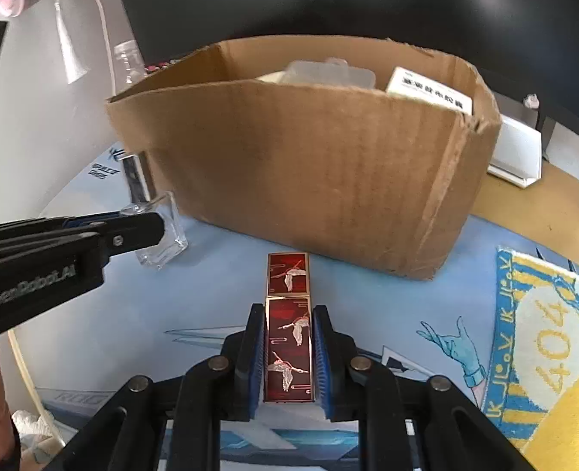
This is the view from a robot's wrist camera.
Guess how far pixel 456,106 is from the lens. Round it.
about 11 cm
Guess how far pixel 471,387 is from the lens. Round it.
about 10 cm
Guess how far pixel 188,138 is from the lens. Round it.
about 12 cm
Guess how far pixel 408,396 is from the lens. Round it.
about 6 cm
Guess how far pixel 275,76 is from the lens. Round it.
about 16 cm
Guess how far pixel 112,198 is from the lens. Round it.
about 23 cm
